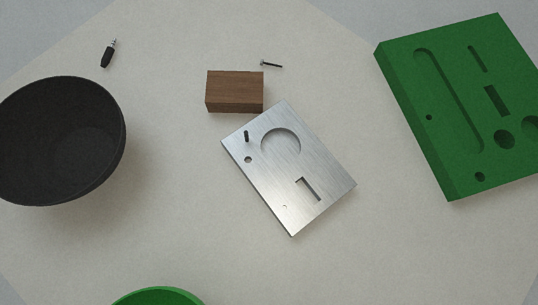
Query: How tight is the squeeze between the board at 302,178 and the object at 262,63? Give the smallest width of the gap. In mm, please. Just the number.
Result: 44
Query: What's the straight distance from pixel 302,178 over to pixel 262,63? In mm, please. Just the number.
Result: 137
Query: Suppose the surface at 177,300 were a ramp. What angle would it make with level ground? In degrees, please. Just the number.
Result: 50
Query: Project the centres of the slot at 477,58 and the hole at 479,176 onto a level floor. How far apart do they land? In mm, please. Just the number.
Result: 134
